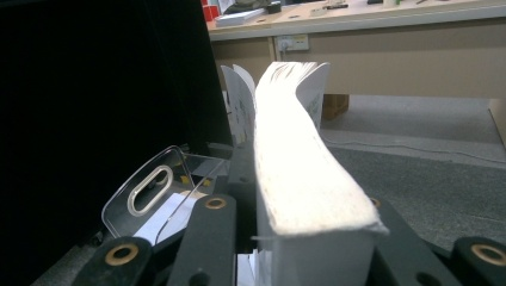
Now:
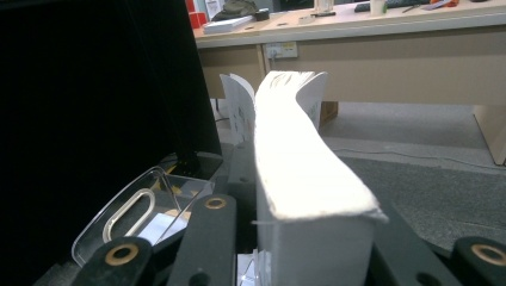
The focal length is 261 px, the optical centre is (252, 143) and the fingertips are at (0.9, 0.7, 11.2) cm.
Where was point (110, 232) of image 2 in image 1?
[133, 203]
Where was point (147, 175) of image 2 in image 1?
[164, 154]
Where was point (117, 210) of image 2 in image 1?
[138, 183]
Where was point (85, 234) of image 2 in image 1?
[111, 203]
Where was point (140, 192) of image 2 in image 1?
[159, 168]
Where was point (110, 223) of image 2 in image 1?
[133, 194]
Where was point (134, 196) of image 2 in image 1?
[153, 171]
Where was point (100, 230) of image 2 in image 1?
[124, 201]
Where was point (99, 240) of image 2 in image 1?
[124, 209]
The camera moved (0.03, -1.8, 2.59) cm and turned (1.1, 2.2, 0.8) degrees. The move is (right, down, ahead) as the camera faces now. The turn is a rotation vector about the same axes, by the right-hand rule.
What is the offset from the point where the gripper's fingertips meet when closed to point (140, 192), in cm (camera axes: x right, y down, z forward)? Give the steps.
Match in image 1: (159, 168)
Lens distortion: small
With the camera's turn undone = (159, 168) rotated by (-1.1, -2.2, -0.8) degrees = (148, 175)
Parallax in y = 175 - 192 = -17 px
Pixels from centre = 175 - 143 = 32 px
Depth = (focal length * move down - pixels from centre * move ahead) / parallax = (261 * (-1.8) - 32 * 2.59) / (-17) = (-469.8 - 82.88) / (-17) = -552.68 / (-17) = 32.5 cm
Right of the camera ≈ -14.1 cm
Down from the camera ≈ 6.2 cm
Offset = (right, down, depth) - fingertips = (-14.1, 6.2, 32.5) - (0.9, 0.7, 11.2) = (-15.0, 5.5, 21.3) cm
Would the fingertips close on that exact spot? no
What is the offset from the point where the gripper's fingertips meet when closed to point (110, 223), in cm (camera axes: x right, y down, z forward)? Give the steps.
Match in image 1: (133, 194)
Lens distortion: small
With the camera's turn undone = (133, 194) rotated by (-1.1, -2.2, -0.8) degrees = (121, 202)
Parallax in y = 202 - 223 = -21 px
Pixels from centre = 202 - 143 = 59 px
Depth = (focal length * move down - pixels from centre * move ahead) / parallax = (261 * (-1.8) - 59 * 2.59) / (-21) = (-469.8 - 152.81) / (-21) = -622.61 / (-21) = 29.6 cm
Right of the camera ≈ -16.3 cm
Down from the camera ≈ 9.2 cm
Offset = (right, down, depth) - fingertips = (-16.3, 9.2, 29.6) - (0.9, 0.7, 11.2) = (-17.2, 8.5, 18.4) cm
Would the fingertips close on that exact spot? no
